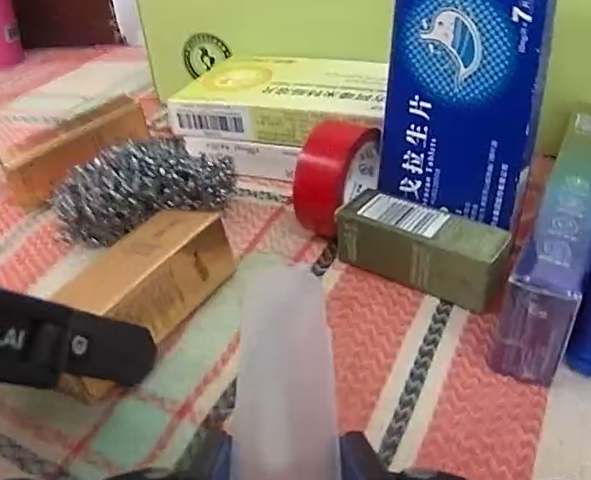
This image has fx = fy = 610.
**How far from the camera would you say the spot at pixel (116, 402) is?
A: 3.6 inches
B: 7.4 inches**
B

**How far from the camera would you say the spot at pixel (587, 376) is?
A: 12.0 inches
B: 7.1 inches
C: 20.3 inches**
B

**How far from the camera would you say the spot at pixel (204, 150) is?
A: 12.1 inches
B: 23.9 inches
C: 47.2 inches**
A

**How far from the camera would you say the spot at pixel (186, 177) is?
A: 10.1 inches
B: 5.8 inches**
A

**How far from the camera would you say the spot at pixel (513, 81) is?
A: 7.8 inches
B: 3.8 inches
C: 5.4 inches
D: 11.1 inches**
A

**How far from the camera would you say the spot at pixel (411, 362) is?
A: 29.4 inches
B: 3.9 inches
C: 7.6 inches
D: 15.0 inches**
C

